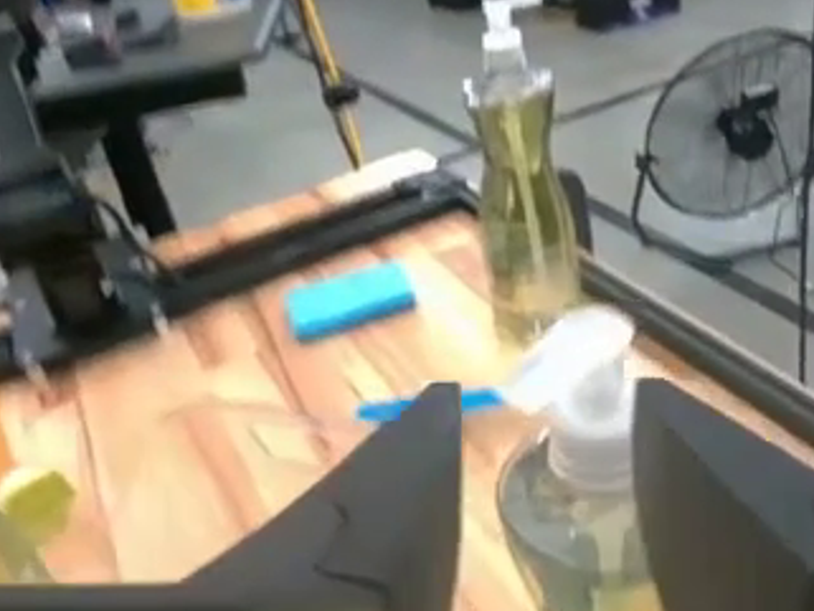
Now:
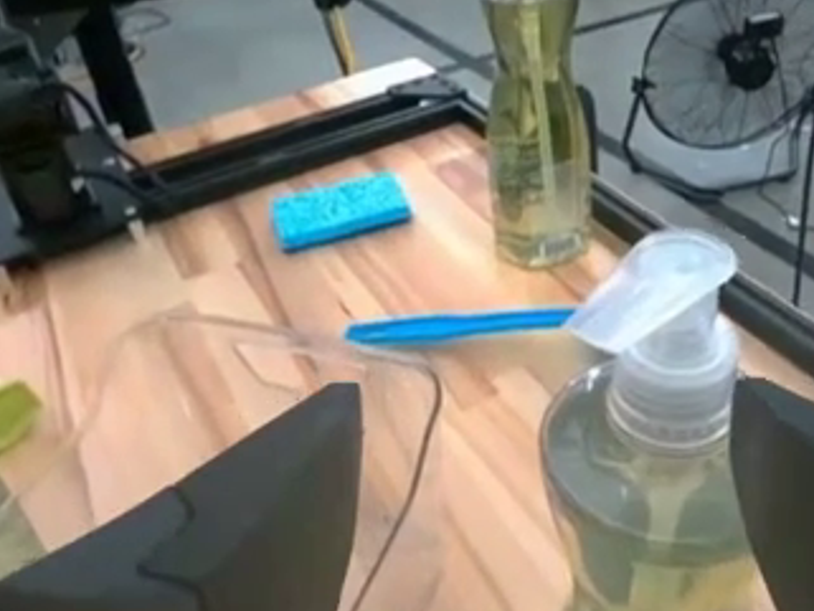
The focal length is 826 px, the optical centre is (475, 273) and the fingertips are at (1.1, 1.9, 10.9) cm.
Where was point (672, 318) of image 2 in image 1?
[588, 377]
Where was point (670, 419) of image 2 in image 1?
[599, 465]
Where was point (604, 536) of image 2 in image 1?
[560, 572]
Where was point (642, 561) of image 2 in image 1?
[599, 590]
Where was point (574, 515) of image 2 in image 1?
[532, 559]
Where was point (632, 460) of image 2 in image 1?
[573, 503]
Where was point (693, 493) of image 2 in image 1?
[627, 524]
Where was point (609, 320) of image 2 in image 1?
[537, 382]
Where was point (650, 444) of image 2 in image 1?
[585, 488]
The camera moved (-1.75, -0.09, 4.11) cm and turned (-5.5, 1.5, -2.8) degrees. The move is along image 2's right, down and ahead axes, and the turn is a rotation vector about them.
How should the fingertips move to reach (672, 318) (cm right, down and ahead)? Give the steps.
Match in image 1: (588, 377)
Lens distortion: small
With the camera's turn undone = (588, 377) rotated by (5.5, -1.5, 2.8) degrees = (562, 302)
Parallax in x = 562 - 672 = -110 px
Pixels from centre = 562 - 475 = 87 px
Depth = (focal length * move right - pixels from centre * move ahead) / parallax = (826 * (-1.75) - 87 * 4.11) / (-110) = (-1445.5 - 357.57) / (-110) = -1803.07 / (-110) = 16.4 cm
Right of the camera = (x - centre x) * depth / focal length = (672 - 475) * 16.4 / 826 = 3.9 cm
Down from the camera = (y - centre y) * depth / focal length = (318 - 273) * 16.4 / 826 = 0.9 cm
Offset = (right, down, depth) - fingertips = (3.9, 0.9, 16.4) - (1.1, 1.9, 10.9) = (2.8, -1.0, 5.5) cm
Would the fingertips close on that exact spot? no
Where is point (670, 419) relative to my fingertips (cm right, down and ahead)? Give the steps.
Match in image 1: (599, 465)
Lens distortion: small
With the camera's turn undone = (599, 465) rotated by (5.5, -1.5, 2.8) degrees = (568, 388)
Parallax in x = 568 - 670 = -102 px
Pixels from centre = 568 - 475 = 93 px
Depth = (focal length * move right - pixels from centre * move ahead) / parallax = (826 * (-1.75) - 93 * 4.11) / (-102) = (-1445.5 - 382.23) / (-102) = -1827.73 / (-102) = 17.9 cm
Right of the camera = (x - centre x) * depth / focal length = (670 - 475) * 17.9 / 826 = 4.2 cm
Down from the camera = (y - centre y) * depth / focal length = (419 - 273) * 17.9 / 826 = 3.2 cm
Offset = (right, down, depth) - fingertips = (4.2, 3.2, 17.9) - (1.1, 1.9, 10.9) = (3.1, 1.3, 7.0) cm
Would the fingertips close on that exact spot? no
